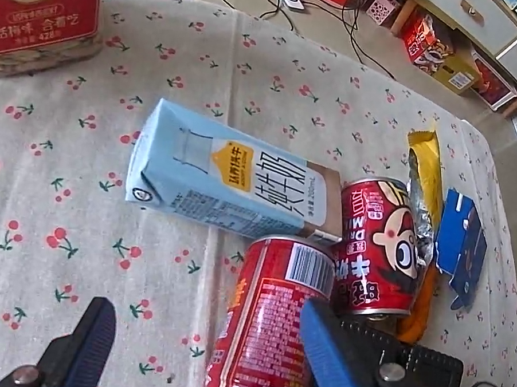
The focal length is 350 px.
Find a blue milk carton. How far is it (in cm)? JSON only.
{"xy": [194, 166], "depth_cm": 16.0}
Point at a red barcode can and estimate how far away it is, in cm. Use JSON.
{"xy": [257, 368], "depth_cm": 14.4}
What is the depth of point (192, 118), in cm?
17.1
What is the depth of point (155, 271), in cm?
18.1
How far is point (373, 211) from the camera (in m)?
0.192
